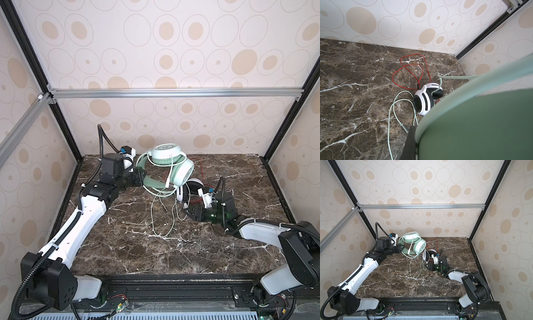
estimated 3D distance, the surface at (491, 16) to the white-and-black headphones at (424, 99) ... 652 millimetres
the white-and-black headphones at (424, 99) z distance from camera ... 341 millimetres
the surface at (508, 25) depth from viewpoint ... 620 millimetres
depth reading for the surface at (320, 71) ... 272 millimetres
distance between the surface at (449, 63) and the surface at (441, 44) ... 155 millimetres
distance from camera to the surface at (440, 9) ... 430 millimetres
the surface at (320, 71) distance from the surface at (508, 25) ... 989 millimetres
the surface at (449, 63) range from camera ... 724 millimetres
